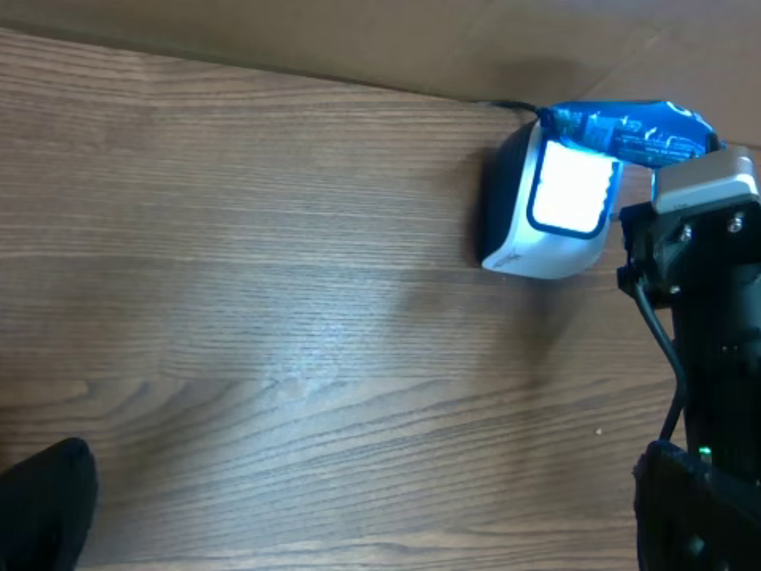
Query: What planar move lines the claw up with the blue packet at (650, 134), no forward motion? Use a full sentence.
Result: The lateral and vertical move bringing the gripper in line with the blue packet at (650, 134) is 7.2 inches to the right and 0.7 inches up.
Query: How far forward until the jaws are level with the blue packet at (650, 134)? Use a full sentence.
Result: The fingertips would draw even with the blue packet at (650, 134) after a forward move of 10.4 inches.
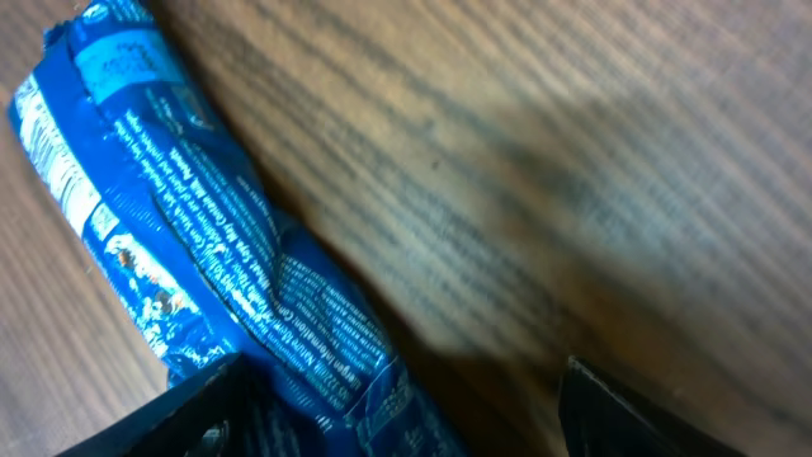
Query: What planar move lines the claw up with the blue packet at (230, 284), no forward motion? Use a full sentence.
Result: The lateral and vertical move bringing the gripper in line with the blue packet at (230, 284) is 1.5 inches to the left and 0.8 inches up.
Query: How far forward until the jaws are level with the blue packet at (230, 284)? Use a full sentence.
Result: The fingertips would draw even with the blue packet at (230, 284) after a forward move of 0.2 inches.
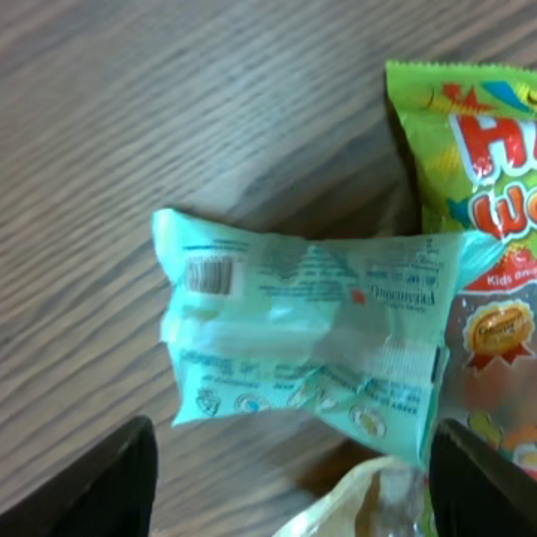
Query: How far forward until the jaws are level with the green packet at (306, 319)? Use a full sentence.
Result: The fingertips would draw even with the green packet at (306, 319) after a forward move of 2.8 inches.
